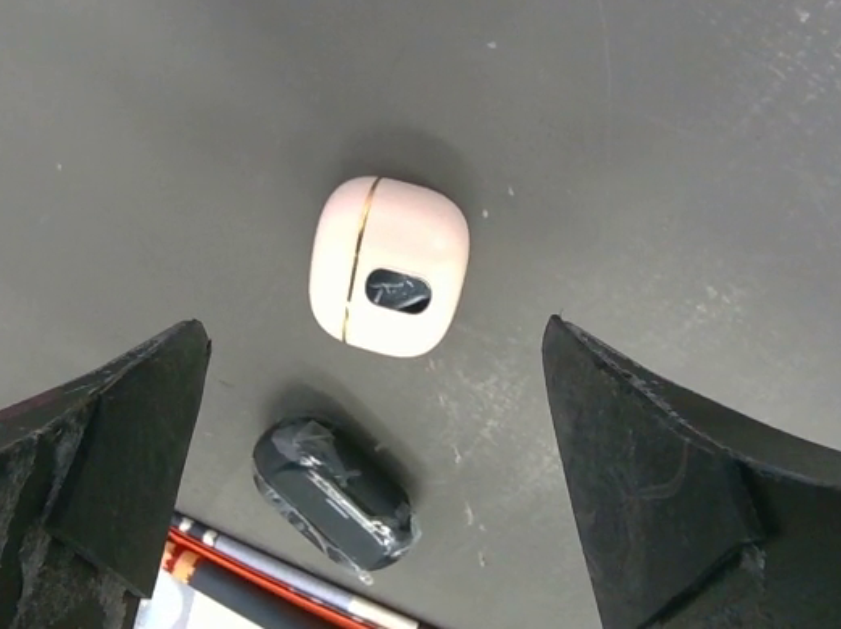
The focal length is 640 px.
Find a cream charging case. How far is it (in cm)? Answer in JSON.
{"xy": [393, 241], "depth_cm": 17.5}
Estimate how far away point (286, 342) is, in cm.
22.5
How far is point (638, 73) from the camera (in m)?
0.165
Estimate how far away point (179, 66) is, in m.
0.195
